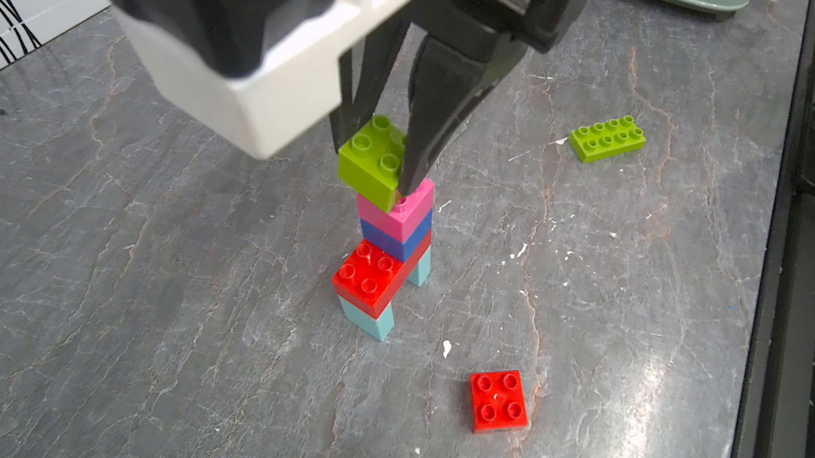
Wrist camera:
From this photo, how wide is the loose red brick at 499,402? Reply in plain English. That'd be about 32 millimetres.
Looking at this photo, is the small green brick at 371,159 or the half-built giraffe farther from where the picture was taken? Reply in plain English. I think the half-built giraffe.
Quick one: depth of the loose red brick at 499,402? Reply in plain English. Looks like 239 millimetres.
